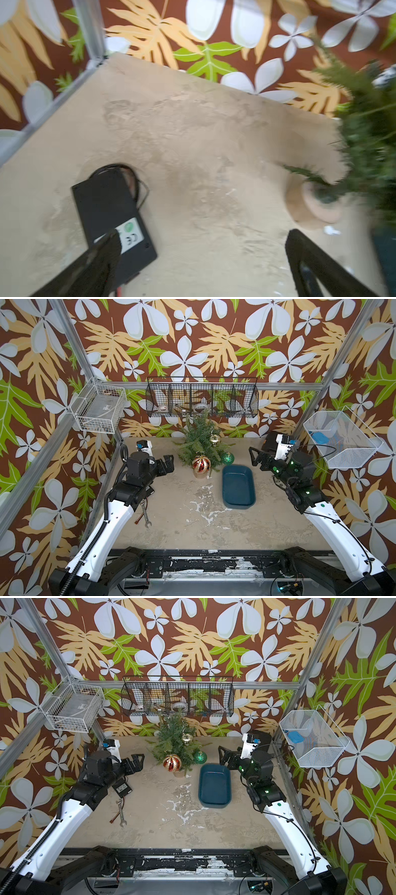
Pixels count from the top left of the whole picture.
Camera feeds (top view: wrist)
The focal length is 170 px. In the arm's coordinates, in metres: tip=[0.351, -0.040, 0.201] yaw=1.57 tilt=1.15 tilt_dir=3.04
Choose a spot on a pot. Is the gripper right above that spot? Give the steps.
Pot: pixel (314, 201)
Going straight down, the gripper lands at: (173, 268)
Offset right in the picture ≈ 0.219 m
Offset up in the picture ≈ 0.085 m
Picture right, in the arm's axes = (cos(yaw), sin(yaw)) = (cos(1.57), sin(1.57)) = (0.001, 1.000)
Picture up, in the arm's axes = (-sin(yaw), cos(yaw)) = (-1.000, 0.001)
Move = offset right × picture right + offset up × picture up = 0.219 × (0.001, 1.000) + 0.085 × (-1.000, 0.001) = (-0.085, 0.219) m
Target = tip + move = (0.351, -0.040) + (-0.085, 0.219) = (0.266, 0.179) m
Distance to move = √((-0.085)² + 0.219²) = 0.235 m
Lined up (within 0.02 m)? 0.235 ≥ 0.02, so no
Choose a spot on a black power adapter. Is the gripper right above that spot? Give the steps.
Black power adapter: pixel (112, 209)
Going straight down, the gripper lands at: (173, 268)
Offset right in the picture ≈ -0.094 m
Offset up in the picture ≈ 0.061 m
Picture right, in the arm's axes = (cos(yaw), sin(yaw)) = (cos(1.57), sin(1.57)) = (0.001, 1.000)
Picture up, in the arm's axes = (-sin(yaw), cos(yaw)) = (-1.000, 0.001)
Move = offset right × picture right + offset up × picture up = -0.094 × (0.001, 1.000) + 0.061 × (-1.000, 0.001) = (-0.061, -0.094) m
Target = tip + move = (0.351, -0.040) + (-0.061, -0.094) = (0.290, -0.134) m
Distance to move = √((-0.061)² + (-0.094)²) = 0.112 m
Lined up (within 0.02 m)? 0.112 ≥ 0.02, so no
